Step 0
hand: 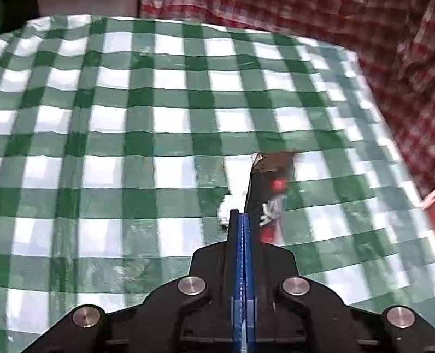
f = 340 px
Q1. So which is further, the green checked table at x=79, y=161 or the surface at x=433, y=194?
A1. surface at x=433, y=194

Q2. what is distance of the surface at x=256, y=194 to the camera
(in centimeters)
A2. 13.3

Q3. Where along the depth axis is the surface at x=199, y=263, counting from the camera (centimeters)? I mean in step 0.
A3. 9.7

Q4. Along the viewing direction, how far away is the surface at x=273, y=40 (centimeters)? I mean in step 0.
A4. 41.2

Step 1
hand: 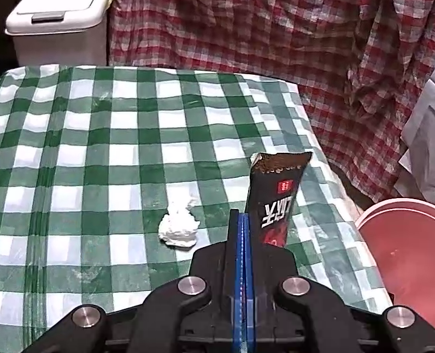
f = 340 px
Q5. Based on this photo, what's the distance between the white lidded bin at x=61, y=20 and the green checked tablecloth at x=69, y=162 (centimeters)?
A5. 31.9

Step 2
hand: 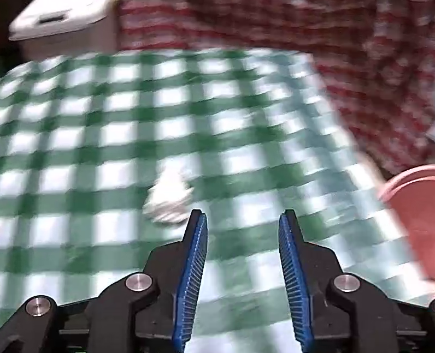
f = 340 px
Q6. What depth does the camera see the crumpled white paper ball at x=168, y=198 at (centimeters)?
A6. 25.7

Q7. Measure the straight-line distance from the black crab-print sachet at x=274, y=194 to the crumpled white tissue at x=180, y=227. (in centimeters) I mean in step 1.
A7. 15.8

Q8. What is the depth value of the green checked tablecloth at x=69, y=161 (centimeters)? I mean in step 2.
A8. 31.8

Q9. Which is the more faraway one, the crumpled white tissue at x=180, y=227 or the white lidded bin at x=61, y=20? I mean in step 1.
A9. white lidded bin

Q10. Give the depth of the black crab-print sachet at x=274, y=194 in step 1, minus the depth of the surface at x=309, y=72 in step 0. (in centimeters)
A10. -23.5

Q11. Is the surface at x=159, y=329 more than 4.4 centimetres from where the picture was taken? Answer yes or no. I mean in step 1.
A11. Yes.

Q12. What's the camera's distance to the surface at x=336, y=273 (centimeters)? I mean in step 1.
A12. 30.2

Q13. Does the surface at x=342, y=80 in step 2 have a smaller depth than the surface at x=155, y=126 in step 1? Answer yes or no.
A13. No.

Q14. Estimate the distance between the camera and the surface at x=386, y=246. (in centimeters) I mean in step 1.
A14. 47.9

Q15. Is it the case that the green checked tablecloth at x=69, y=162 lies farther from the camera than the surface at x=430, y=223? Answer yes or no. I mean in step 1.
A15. No.

